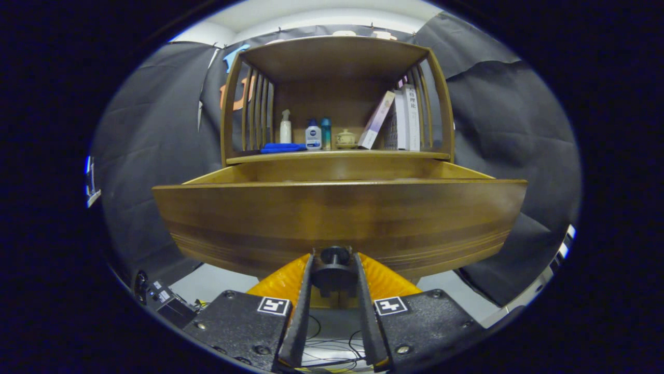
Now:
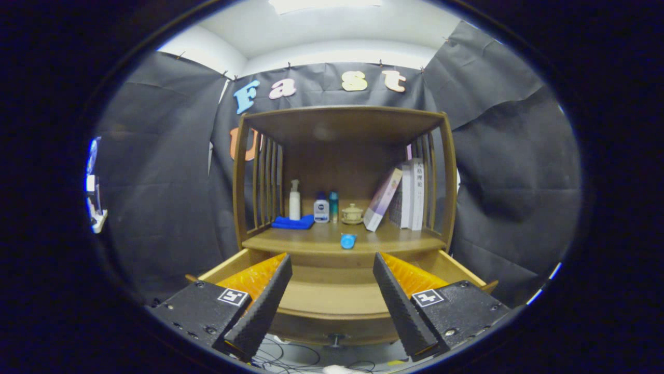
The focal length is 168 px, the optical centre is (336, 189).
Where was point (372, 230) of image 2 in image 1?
[368, 148]
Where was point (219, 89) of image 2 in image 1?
[209, 56]
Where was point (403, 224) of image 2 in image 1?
[400, 145]
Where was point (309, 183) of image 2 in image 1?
[301, 115]
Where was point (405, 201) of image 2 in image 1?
[400, 123]
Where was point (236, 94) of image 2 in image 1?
[226, 58]
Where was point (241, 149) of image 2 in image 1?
[236, 74]
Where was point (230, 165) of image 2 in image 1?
[218, 115]
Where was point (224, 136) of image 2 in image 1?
[214, 93]
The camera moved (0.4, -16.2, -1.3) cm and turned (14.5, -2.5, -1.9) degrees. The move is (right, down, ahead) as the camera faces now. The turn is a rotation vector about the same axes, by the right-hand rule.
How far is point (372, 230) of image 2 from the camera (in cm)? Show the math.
Same point in image 1: (368, 148)
Lens distortion: too large to triangulate
Estimated depth ≈ 51.7 cm
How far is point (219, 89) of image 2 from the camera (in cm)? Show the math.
Same point in image 1: (209, 56)
Lens distortion: too large to triangulate
Estimated depth ≈ 86.7 cm
